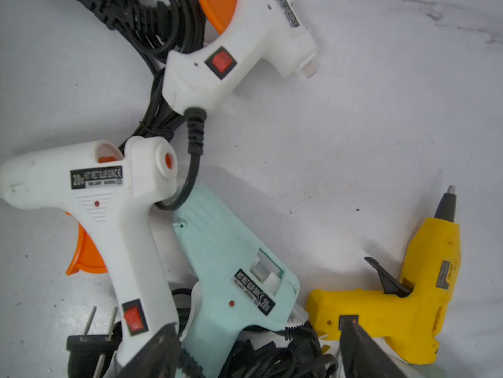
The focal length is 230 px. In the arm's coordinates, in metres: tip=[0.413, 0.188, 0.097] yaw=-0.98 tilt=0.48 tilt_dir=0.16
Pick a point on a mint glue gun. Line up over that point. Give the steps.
Mint glue gun: at (226, 255)
Spot straight below the gripper: (250, 299)
Error right in the picture ~ -0.013 m
Error up in the picture ~ 0.023 m
Picture right, in the arm's axes = (cos(yaw), sin(yaw)) = (cos(-0.98), sin(-0.98)) = (0.557, -0.830)
Picture up, in the arm's axes = (-sin(yaw), cos(yaw)) = (0.830, 0.557)
Move = error right * picture right + error up * picture up = -0.013 * (0.557, -0.830) + 0.023 * (0.830, 0.557) = (0.012, 0.024) m
New position = tip + move = (0.413, 0.188) + (0.012, 0.024) = (0.425, 0.212) m
Length of the move = sqrt(0.012**2 + 0.024**2) = 0.027 m
Lined up before moving (within 0.02 m)? 0.027 >= 0.02, so no
